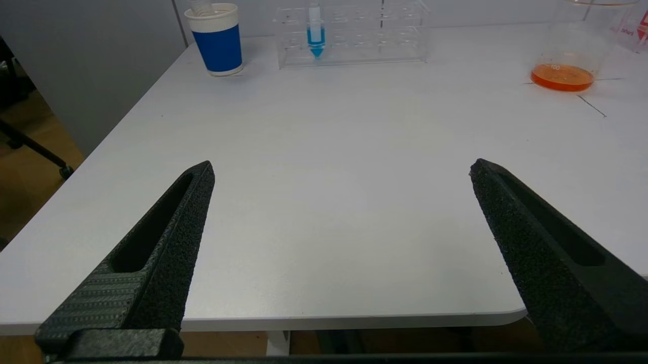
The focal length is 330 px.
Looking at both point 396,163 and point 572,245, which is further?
point 396,163

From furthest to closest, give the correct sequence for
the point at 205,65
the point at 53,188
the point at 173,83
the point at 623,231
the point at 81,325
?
the point at 53,188, the point at 205,65, the point at 173,83, the point at 623,231, the point at 81,325

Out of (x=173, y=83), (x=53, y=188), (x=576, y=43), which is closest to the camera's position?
(x=576, y=43)

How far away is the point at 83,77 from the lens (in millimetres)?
828

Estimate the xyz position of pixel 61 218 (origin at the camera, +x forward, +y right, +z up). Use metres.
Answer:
(0.301, -0.241, -0.036)

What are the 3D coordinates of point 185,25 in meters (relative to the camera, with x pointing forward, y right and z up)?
(0.708, -0.295, 0.337)

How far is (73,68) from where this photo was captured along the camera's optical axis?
812 mm

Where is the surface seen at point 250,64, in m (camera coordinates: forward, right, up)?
(0.560, -0.120, 0.198)

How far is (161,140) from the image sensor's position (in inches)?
15.34

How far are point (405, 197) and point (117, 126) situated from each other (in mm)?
372

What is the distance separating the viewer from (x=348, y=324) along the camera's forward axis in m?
0.221

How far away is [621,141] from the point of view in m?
0.340

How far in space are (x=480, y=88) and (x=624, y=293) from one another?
0.439m

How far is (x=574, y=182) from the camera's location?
0.298 meters

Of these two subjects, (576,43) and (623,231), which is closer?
(623,231)

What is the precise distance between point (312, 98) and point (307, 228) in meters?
0.233

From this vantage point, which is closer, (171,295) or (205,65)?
(171,295)

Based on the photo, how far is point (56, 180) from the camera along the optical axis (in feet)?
5.274

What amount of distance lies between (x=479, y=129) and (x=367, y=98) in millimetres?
147

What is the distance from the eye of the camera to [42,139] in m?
1.876

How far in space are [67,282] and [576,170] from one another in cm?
45.5

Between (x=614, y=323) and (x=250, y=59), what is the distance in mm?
597

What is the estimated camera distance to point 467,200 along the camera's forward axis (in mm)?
289
